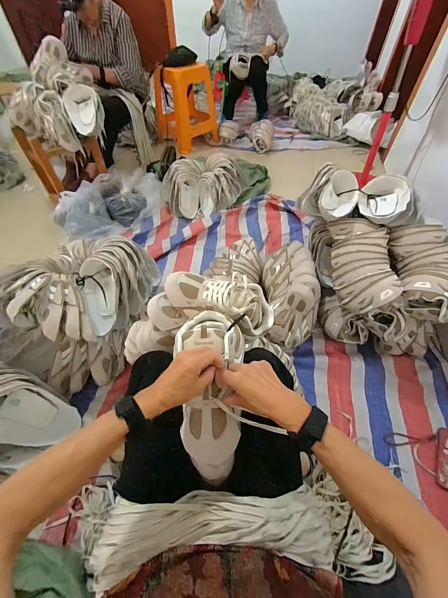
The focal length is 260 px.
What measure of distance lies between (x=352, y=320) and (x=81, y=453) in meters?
0.845

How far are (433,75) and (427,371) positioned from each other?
1.425 meters

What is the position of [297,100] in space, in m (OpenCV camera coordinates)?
(0.601, -1.613, 2.087)

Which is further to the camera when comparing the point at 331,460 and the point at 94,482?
the point at 94,482

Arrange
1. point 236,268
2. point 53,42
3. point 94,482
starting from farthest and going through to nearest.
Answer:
1. point 53,42
2. point 236,268
3. point 94,482

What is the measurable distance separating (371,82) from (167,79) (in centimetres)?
151.7

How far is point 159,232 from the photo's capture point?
4.286ft

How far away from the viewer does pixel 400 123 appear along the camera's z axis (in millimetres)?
1574

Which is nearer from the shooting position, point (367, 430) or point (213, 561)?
point (213, 561)

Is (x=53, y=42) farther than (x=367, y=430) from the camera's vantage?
Yes

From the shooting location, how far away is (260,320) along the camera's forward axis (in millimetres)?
593

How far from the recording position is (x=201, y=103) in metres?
2.107

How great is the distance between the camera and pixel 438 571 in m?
0.232

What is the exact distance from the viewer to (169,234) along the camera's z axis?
1301mm

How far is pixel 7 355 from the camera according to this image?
2.636ft

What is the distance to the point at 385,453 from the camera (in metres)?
0.720

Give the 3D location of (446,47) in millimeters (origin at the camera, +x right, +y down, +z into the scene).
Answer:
(1020, -1156, 1176)

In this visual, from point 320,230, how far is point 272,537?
3.190 ft

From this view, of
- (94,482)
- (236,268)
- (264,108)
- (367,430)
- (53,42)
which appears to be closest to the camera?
(94,482)

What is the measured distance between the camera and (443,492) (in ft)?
2.163

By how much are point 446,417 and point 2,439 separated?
49.06 inches

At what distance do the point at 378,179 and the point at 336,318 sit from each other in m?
0.539

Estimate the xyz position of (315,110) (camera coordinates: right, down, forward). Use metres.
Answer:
(0.664, -1.375, 1.870)
